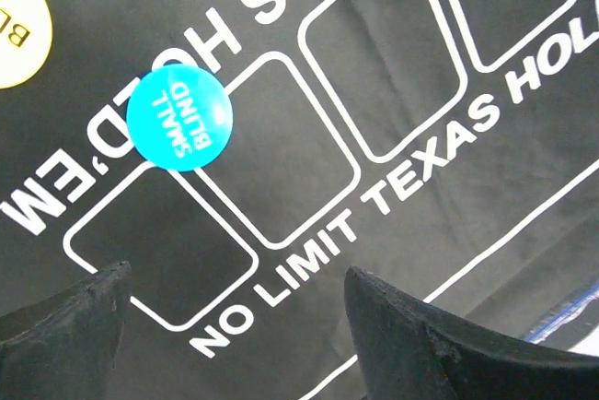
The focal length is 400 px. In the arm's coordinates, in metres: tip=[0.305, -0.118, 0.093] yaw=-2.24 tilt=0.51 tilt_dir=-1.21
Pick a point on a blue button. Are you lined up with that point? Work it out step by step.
Blue button: at (179, 110)
Spot straight below the gripper: (199, 201)
Gap right in the image ≈ -0.008 m
Gap up in the image ≈ 0.049 m
Image right, in the arm's axes = (cos(yaw), sin(yaw)) = (cos(-2.24), sin(-2.24)) = (-0.620, -0.784)
Image up, in the arm's axes = (-sin(yaw), cos(yaw)) = (0.784, -0.620)
Move = gap right × image right + gap up × image up = -0.008 × (-0.620, -0.784) + 0.049 × (0.784, -0.620) = (0.043, -0.024) m
New position = tip + move = (0.305, -0.118) + (0.043, -0.024) = (0.348, -0.142) m
Length of the move = √(0.043² + (-0.024)²) = 0.049 m
Lined up (within 0.02 m)? 0.049 ≥ 0.02, so no
